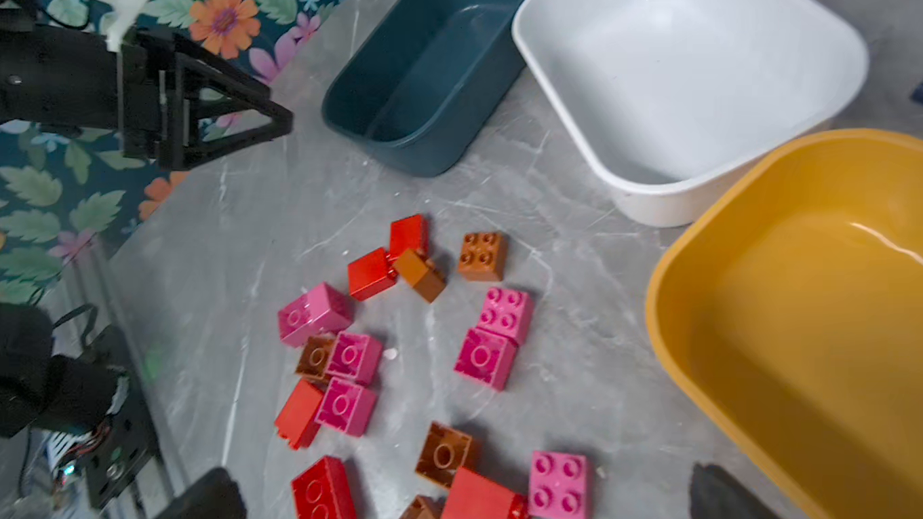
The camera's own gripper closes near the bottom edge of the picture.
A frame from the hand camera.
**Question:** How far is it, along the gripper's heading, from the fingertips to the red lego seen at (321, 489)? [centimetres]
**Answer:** ~14.7 cm

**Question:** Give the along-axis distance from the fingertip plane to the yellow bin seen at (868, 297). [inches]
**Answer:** ~6.0 in

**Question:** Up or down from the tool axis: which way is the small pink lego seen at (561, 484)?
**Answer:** down

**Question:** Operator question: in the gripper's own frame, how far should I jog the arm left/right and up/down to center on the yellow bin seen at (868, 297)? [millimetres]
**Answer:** 227 mm right, 56 mm down

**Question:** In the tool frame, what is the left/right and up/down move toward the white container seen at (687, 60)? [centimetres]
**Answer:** 19.3 cm right, 3.7 cm up

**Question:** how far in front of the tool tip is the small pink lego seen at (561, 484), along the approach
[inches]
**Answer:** ~4.4 in

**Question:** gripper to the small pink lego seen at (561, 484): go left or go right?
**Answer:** right

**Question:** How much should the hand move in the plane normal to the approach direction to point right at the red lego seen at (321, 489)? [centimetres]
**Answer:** 9.5 cm left, 20.4 cm down

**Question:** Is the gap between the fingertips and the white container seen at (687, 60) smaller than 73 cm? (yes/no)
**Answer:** yes

